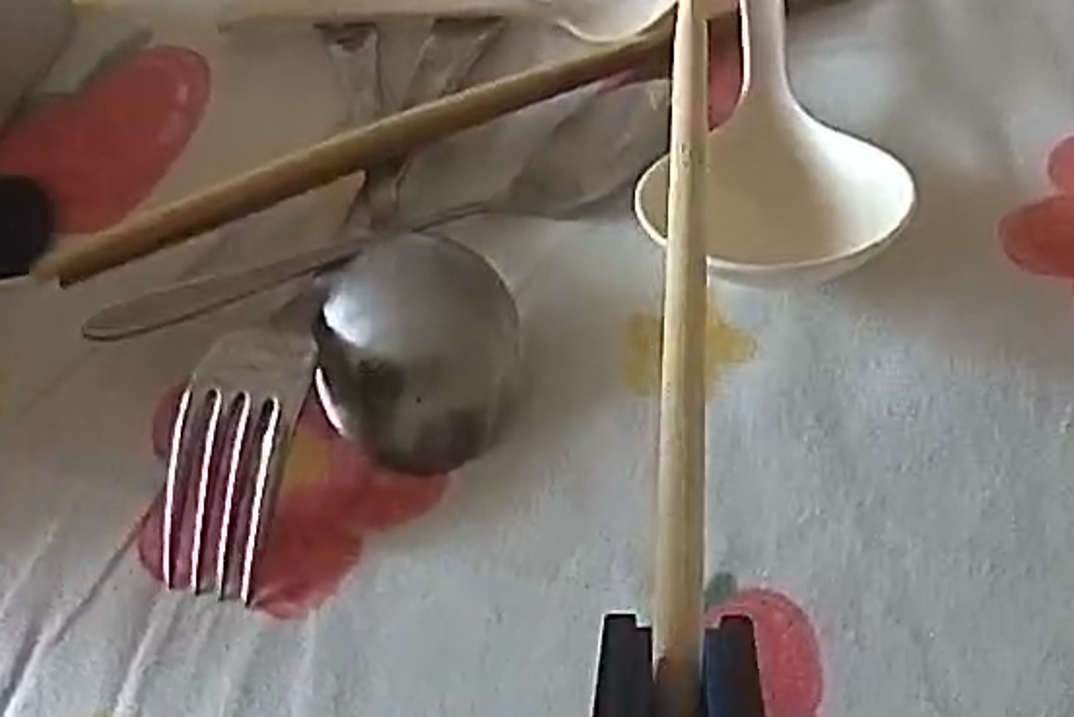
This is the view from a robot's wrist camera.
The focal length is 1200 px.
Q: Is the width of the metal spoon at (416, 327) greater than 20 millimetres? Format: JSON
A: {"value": true}
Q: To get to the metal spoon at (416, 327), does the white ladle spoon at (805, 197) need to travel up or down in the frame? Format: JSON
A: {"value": "down"}
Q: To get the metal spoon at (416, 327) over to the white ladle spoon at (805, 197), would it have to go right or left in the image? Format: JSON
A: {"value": "right"}
